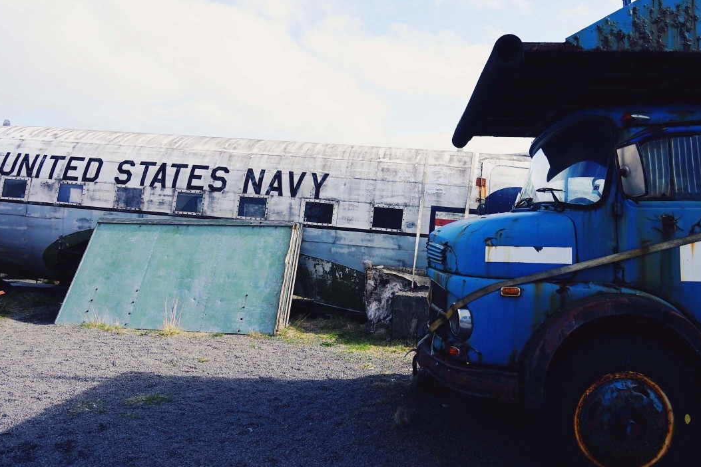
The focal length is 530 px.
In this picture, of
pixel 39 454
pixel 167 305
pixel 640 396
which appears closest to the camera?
pixel 640 396

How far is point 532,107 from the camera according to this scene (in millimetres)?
5125

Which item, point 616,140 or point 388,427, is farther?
point 388,427

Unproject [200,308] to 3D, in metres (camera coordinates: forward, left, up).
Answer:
(10.13, 2.74, -1.36)

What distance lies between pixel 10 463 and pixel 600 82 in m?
5.61

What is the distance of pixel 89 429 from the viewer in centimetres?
499

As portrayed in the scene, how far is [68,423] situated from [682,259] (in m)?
5.39

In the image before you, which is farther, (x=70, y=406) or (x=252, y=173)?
(x=252, y=173)

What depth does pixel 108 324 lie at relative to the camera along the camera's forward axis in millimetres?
10110

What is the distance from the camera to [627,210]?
3800 millimetres

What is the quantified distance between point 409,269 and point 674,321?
24.5ft

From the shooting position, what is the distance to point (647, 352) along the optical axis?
141 inches

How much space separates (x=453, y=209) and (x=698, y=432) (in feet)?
25.2

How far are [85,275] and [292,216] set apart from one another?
13.6 feet

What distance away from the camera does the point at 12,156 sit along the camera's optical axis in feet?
42.5

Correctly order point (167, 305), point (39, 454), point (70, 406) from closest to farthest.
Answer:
1. point (39, 454)
2. point (70, 406)
3. point (167, 305)

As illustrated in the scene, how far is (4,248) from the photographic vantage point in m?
12.8

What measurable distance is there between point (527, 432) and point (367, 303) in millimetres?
5798

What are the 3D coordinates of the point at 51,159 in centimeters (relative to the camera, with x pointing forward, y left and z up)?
(1274, 682, 172)

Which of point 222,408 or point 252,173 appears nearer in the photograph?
point 222,408

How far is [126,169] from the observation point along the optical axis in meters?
12.4

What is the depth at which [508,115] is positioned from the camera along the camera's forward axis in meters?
5.40

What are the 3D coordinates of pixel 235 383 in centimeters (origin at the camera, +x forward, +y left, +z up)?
(660, 135, -178)
